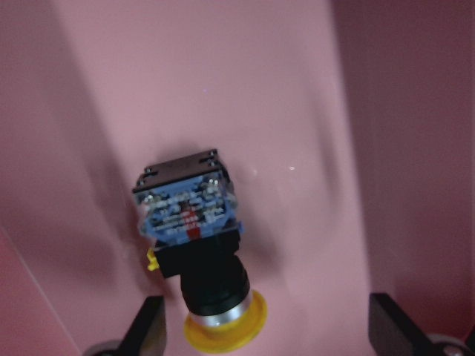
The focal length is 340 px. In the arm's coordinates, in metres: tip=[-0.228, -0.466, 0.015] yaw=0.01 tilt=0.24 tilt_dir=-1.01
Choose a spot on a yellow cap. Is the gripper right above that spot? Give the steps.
Yellow cap: at (230, 337)
Where the gripper would land: (264, 303)
Gap right in the picture ≈ -0.018 m
Gap up in the picture ≈ -0.001 m
Picture right, in the arm's axes = (cos(yaw), sin(yaw)) = (cos(0.01), sin(0.01)) = (1.000, 0.010)
Picture up, in the arm's axes = (-sin(yaw), cos(yaw)) = (-0.010, 1.000)
Move = gap right · picture right + gap up · picture up = -0.018 · (1.000, 0.010) + (-0.001) · (-0.010, 1.000) = (-0.018, -0.001) m
New position = tip + move = (-0.228, -0.466) + (-0.018, -0.001) = (-0.246, -0.467) m
Length of the move = √((-0.018)² + (-0.001)²) = 0.018 m
Lined up (within 0.02 m)? 0.018 < 0.02, so yes
